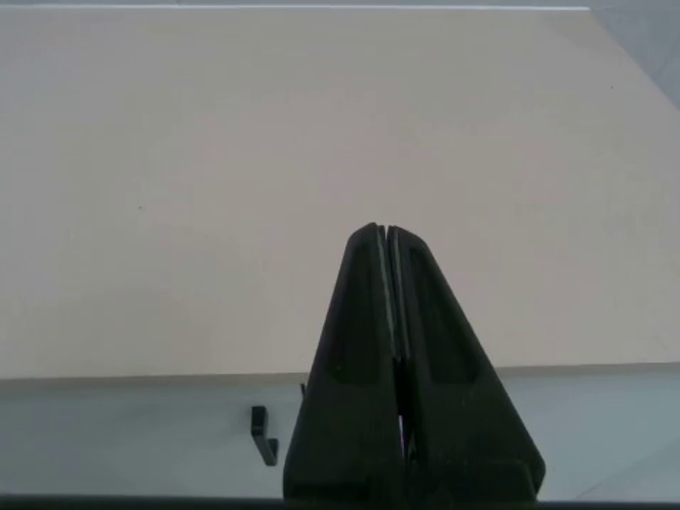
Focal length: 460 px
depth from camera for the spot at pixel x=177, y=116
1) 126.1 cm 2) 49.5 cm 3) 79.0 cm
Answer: 2
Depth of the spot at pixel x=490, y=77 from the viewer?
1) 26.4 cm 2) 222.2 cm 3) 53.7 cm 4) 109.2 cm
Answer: 3
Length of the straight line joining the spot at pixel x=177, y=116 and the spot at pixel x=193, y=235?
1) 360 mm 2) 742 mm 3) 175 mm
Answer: 3
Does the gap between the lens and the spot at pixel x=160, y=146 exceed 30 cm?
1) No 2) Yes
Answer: 2
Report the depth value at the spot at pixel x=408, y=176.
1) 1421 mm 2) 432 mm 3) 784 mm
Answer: 2
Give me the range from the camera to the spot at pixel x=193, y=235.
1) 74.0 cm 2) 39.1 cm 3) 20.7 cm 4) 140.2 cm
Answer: 2
